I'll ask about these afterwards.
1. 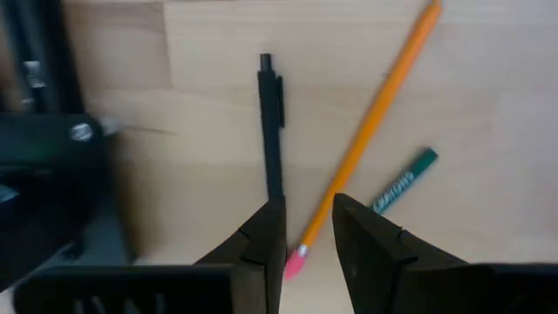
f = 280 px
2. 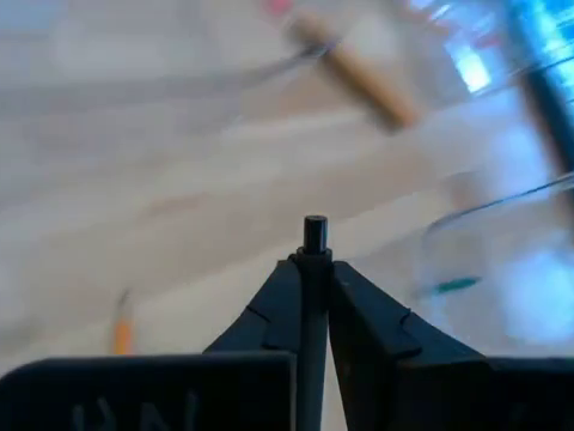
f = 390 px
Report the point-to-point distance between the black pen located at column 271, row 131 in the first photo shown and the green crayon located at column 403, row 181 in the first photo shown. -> approximately 3.4 in
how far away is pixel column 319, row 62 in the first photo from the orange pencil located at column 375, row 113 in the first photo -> approximately 1.7 in
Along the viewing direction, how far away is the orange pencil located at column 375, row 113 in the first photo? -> approximately 6.4 in
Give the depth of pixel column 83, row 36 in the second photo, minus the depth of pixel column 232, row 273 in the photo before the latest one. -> 8.1 in
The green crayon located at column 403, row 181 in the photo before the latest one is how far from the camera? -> approximately 6.8 in
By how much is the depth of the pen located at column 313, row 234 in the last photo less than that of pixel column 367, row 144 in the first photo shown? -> 2.5 in
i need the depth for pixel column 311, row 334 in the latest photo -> approximately 4.2 in
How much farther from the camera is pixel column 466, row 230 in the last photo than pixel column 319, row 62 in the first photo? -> 9.9 in
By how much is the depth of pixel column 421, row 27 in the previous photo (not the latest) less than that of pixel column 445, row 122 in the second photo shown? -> 11.9 in
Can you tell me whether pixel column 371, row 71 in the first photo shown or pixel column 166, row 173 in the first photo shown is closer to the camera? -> pixel column 371, row 71 in the first photo shown
